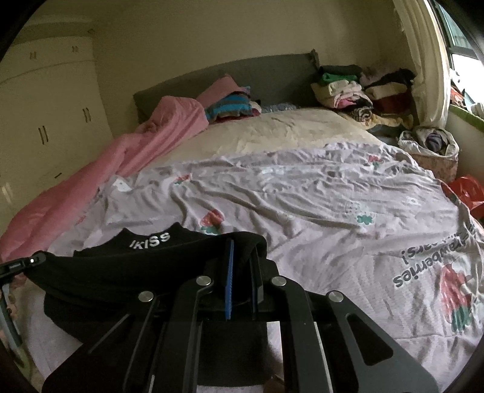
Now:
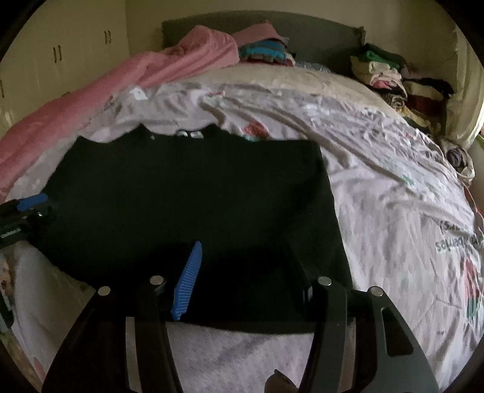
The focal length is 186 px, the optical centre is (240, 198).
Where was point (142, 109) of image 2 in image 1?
[124, 205]
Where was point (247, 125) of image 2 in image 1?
[206, 214]
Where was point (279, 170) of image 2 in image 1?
hidden
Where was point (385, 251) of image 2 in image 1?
hidden
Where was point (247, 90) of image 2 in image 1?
[211, 167]
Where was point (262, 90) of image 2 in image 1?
[223, 164]
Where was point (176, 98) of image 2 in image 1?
[150, 191]
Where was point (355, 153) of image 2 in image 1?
[303, 214]
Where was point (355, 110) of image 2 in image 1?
[311, 156]
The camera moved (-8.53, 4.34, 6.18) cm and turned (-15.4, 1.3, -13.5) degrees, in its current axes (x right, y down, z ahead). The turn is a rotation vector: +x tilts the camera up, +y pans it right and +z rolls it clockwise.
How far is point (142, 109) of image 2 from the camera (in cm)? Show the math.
Same point in image 1: (124, 205)
Lens distortion: too large to triangulate
Depth by eye ≈ 37.3 cm
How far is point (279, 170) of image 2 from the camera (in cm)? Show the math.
Same point in image 1: hidden, so can't triangulate
Depth by eye ≈ 19.2 cm
